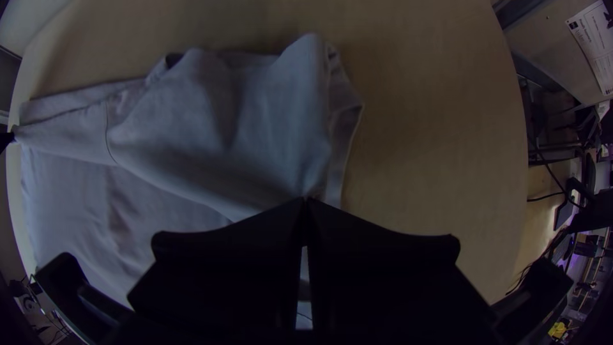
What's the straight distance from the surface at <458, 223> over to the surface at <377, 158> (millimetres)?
119 mm.

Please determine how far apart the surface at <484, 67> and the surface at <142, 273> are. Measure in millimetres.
451 mm.

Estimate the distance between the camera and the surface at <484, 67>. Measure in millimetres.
190 mm.

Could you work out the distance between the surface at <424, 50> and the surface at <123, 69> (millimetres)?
317 mm.

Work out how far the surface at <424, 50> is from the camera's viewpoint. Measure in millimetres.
185 mm.

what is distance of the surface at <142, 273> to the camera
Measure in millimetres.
148 mm.

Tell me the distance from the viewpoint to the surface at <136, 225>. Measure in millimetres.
154 mm.

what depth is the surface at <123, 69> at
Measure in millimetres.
164 mm.

